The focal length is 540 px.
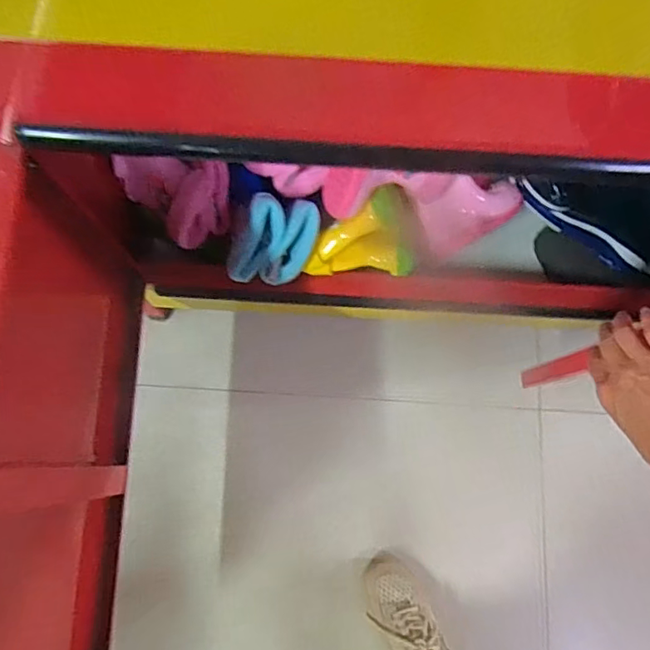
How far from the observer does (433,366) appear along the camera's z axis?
1007mm

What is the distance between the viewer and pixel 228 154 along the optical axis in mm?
481

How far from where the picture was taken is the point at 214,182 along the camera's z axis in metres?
0.761

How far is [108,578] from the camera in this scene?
27.61 inches

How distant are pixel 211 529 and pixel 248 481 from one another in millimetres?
99

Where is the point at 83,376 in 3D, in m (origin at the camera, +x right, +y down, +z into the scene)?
(-0.305, 0.065, 0.685)

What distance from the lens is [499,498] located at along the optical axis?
38.38 inches

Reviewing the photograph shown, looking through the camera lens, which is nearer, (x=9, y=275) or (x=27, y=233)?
(x=9, y=275)

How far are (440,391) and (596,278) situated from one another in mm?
325

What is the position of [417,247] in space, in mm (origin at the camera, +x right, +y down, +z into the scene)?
(141, -118, 824)

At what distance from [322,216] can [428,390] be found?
0.409 meters

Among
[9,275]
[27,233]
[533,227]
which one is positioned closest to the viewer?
[9,275]

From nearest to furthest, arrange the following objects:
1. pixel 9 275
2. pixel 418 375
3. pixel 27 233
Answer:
pixel 9 275, pixel 27 233, pixel 418 375

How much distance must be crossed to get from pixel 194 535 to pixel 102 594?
0.242 m

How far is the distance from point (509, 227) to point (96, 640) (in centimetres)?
85.3

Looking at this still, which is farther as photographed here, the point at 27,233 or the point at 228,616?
the point at 228,616

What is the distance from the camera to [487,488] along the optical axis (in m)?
0.980

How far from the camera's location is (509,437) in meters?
0.995

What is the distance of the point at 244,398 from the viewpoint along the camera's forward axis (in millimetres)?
980

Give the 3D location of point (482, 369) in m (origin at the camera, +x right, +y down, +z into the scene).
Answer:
(0.293, 0.083, 1.007)

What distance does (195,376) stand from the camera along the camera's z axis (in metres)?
0.980

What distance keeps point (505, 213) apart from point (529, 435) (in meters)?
0.425

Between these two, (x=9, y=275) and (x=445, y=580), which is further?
(x=445, y=580)
